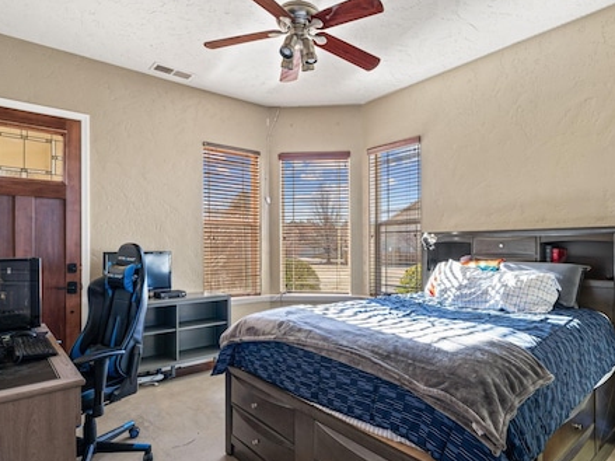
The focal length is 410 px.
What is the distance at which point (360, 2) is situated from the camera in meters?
2.35

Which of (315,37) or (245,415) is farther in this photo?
(315,37)

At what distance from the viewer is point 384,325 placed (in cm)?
219

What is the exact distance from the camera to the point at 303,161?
5168 mm

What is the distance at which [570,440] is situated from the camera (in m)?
1.91

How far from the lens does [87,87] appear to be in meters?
4.08

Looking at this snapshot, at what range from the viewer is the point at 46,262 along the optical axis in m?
3.79

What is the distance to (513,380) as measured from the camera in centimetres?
148

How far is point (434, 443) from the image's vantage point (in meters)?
1.38

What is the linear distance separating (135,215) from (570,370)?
3.97 meters

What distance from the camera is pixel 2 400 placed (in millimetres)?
1468

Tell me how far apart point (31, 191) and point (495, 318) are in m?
3.93

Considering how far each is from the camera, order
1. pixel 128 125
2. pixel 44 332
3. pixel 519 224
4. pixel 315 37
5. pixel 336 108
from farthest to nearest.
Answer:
pixel 336 108, pixel 128 125, pixel 519 224, pixel 315 37, pixel 44 332

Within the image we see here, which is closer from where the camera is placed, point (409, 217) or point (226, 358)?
point (226, 358)

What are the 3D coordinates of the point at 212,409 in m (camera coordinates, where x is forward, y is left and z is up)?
(3.29, 0.77, -1.47)

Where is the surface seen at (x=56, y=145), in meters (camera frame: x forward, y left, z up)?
(3.92, 2.28, 0.77)

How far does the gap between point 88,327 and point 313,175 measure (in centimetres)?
315

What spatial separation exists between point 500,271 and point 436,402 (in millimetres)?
2024

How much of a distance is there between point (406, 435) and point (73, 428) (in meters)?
1.30

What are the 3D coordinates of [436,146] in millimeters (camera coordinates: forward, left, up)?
(4264, -1375, 878)

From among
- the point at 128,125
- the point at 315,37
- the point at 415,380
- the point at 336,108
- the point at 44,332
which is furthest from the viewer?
the point at 336,108

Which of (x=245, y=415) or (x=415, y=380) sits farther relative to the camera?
(x=245, y=415)

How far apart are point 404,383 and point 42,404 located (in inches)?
53.8
